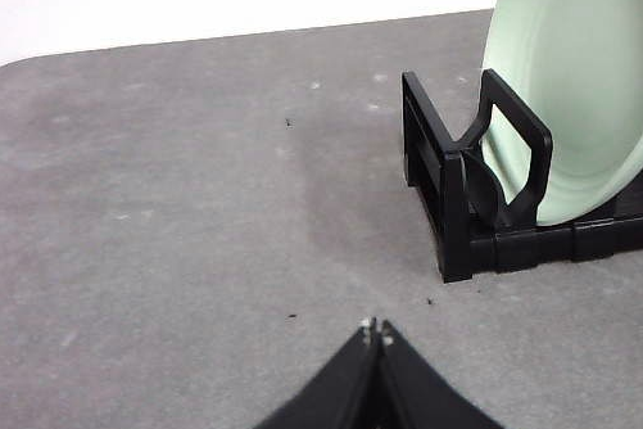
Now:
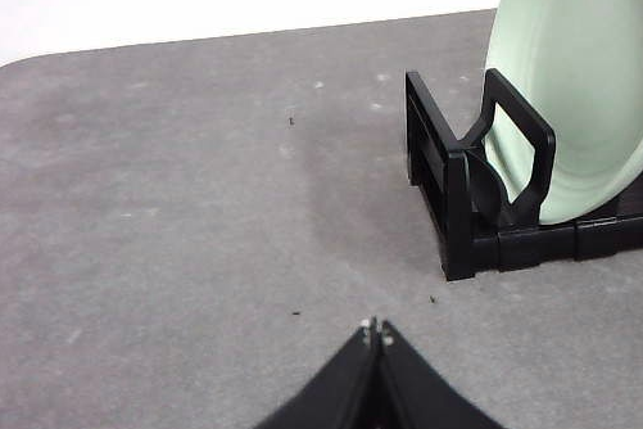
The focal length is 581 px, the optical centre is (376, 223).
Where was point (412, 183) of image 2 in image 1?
[409, 184]
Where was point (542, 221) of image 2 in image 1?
[539, 222]
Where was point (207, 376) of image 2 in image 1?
[202, 380]
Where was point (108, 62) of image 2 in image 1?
[105, 63]
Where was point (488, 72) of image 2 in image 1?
[485, 72]
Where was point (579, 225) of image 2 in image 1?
[576, 226]
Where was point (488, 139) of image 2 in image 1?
[485, 140]
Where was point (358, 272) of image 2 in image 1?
[355, 274]
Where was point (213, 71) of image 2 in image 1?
[210, 72]
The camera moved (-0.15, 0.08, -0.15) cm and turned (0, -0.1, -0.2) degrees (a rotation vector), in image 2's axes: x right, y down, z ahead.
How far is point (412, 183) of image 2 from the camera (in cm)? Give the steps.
Match in image 1: (409, 184)
Lens distortion: small
Corrected for the turn = (409, 184) rotated by (0, 0.1, 0.2) degrees = (410, 184)
Disparity in x = 410 − 412 = -2 px, too small to triangulate
Depth by eye ≈ 40.1 cm
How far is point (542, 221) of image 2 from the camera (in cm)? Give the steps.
Match in image 1: (539, 222)
Lens distortion: small
Corrected for the turn = (539, 222) rotated by (0, 0.1, 0.2) degrees = (540, 223)
Disparity in x = 540 − 542 = -2 px, too small to triangulate
Depth by eye ≈ 31.7 cm
